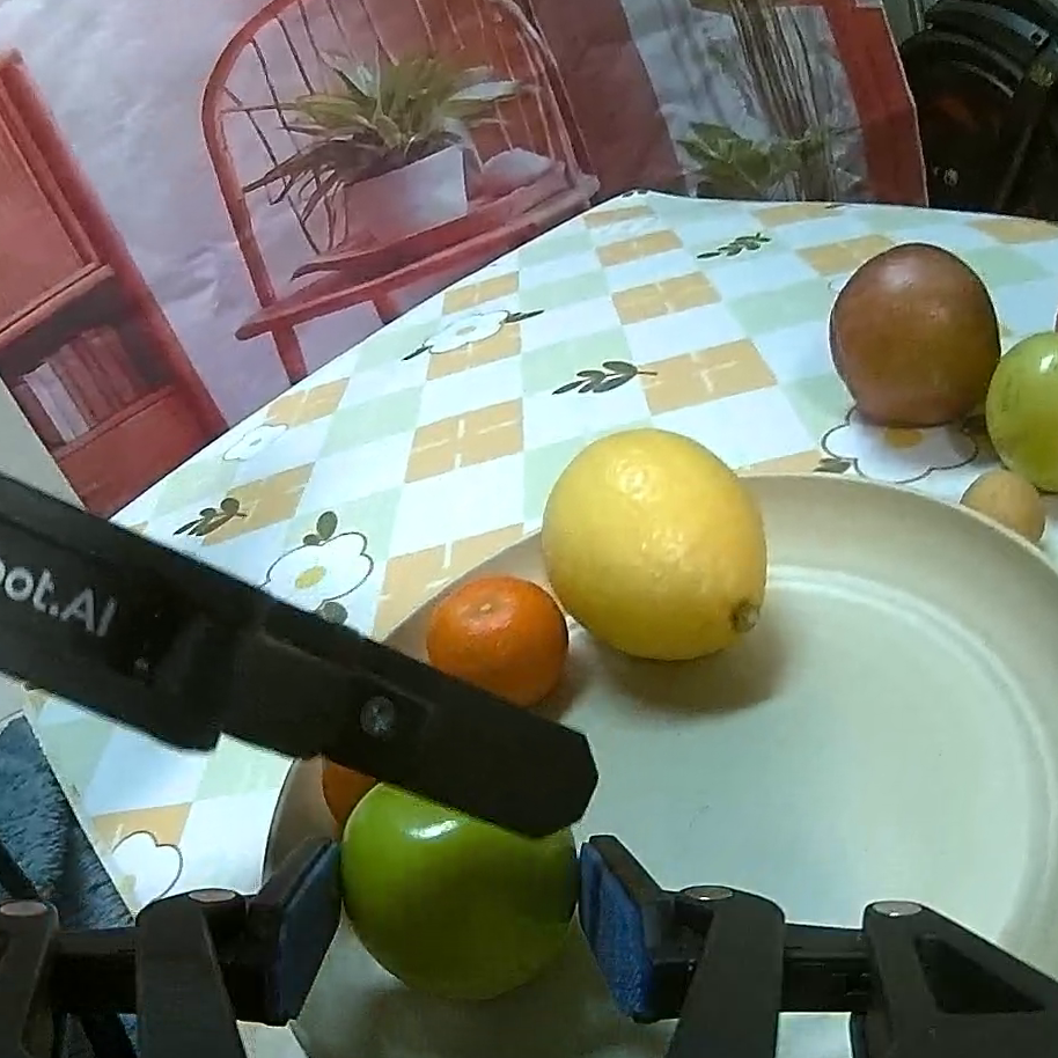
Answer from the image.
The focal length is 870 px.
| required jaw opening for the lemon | 5.4 centimeters. |
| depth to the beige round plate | 17.6 centimeters. |
